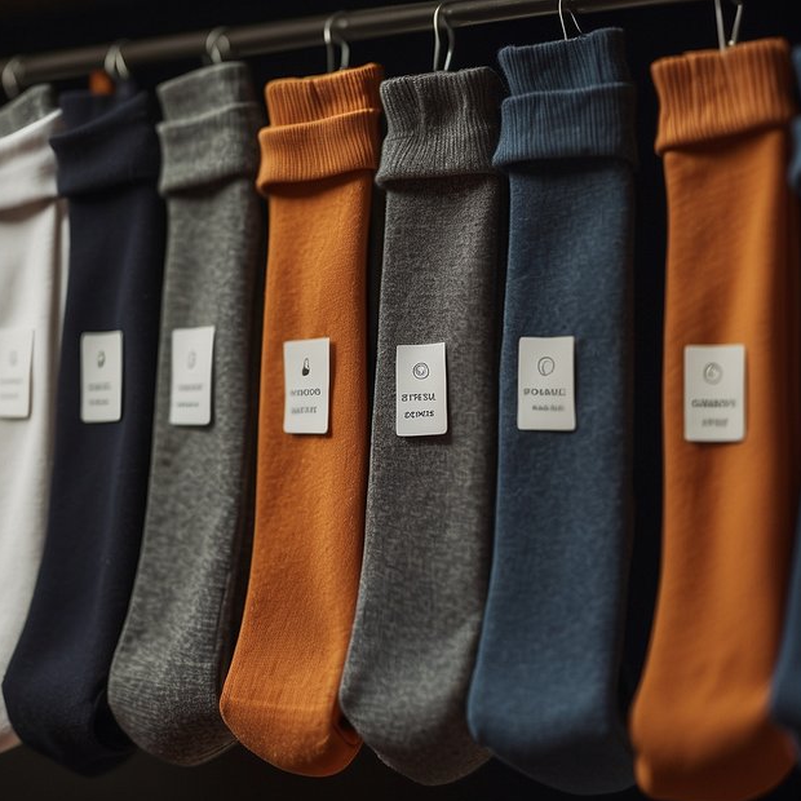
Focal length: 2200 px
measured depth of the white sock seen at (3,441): 136.0 cm
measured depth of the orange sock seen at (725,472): 108.9 cm
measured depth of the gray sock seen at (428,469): 117.9 cm
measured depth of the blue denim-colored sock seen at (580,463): 112.5 cm
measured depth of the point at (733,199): 109.9 cm
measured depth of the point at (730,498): 108.5 cm
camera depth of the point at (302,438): 122.7 cm
